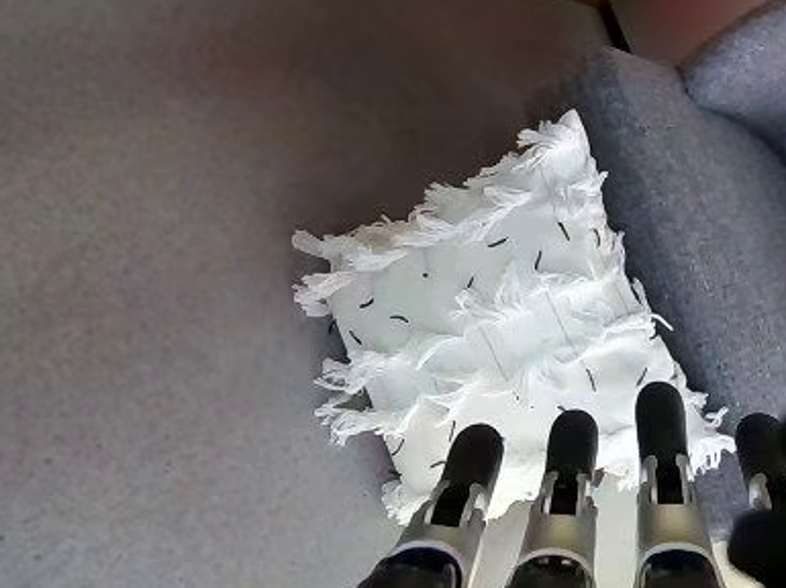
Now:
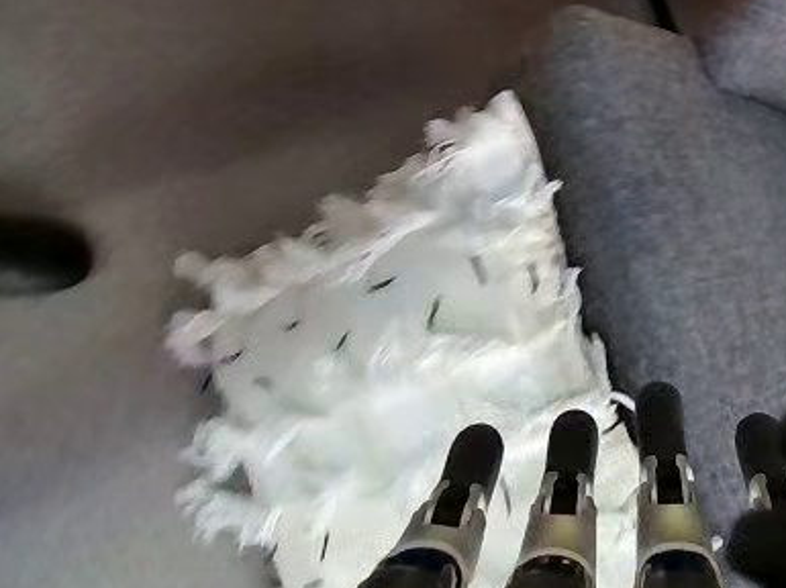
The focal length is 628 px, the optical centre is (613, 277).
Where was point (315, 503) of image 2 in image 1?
[449, 395]
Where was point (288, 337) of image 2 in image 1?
[421, 284]
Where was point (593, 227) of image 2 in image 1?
[626, 204]
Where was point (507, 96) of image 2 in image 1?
[573, 113]
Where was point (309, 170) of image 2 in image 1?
[370, 167]
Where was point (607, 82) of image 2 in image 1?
[631, 101]
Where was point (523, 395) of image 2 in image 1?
[600, 313]
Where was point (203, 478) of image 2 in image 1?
[335, 398]
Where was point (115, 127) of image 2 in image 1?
[234, 133]
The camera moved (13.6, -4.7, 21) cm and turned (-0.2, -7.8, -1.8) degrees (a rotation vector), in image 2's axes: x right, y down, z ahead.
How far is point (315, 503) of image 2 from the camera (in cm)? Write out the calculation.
Match in image 1: (449, 395)
Lens distortion: small
Without the rotation = (449, 395) rotated by (0.2, 7.8, 1.8) degrees = (534, 386)
Disparity in x = 534 − 315 = 219 px
Pixels from centre = 534 − 613 = -79 px
Depth = (focal length × move right − pixels from centre × move ahead) ÷ disparity = (628 × 13.6 − (-79) × 21) ÷ 219 = (8540.8 − (-1659)) ÷ 219 = 10199.8 ÷ 219 = 46.6 cm
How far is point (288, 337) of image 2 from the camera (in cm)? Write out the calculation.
Match in image 1: (421, 284)
Lens distortion: small
Without the rotation = (421, 284) rotated by (0.2, 7.8, 1.8) degrees = (511, 277)
Disparity in x = 511 − 288 = 223 px
Pixels from centre = 511 − 613 = -102 px
Depth = (focal length × move right − pixels from centre × move ahead) ÷ disparity = (628 × 13.6 − (-102) × 21) ÷ 223 = (8540.8 − (-2142)) ÷ 223 = 10682.8 ÷ 223 = 47.9 cm
